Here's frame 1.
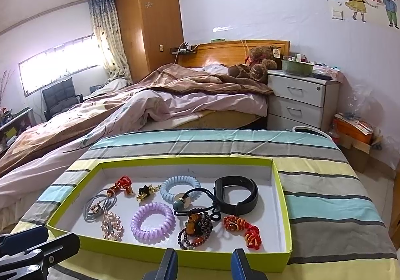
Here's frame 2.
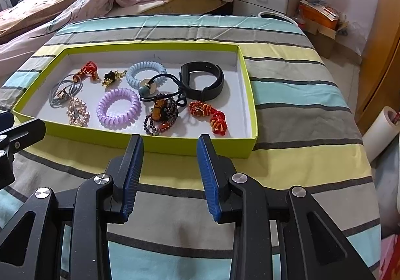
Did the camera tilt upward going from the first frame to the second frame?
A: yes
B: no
B
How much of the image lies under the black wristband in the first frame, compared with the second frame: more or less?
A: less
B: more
A
